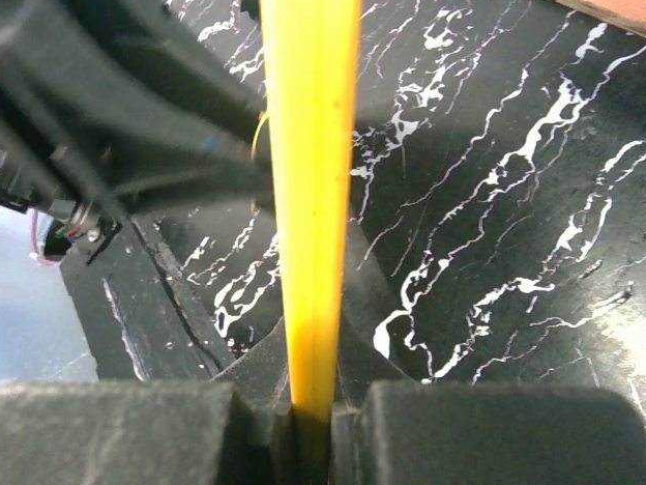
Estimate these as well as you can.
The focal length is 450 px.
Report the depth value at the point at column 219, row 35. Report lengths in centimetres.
56.8 cm
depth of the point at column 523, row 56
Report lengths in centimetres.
33.6 cm
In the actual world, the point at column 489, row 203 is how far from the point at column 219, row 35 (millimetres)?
425 mm
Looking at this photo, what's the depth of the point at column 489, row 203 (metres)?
0.313 m
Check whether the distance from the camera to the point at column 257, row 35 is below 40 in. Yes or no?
Yes
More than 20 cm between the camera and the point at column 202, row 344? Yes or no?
Yes
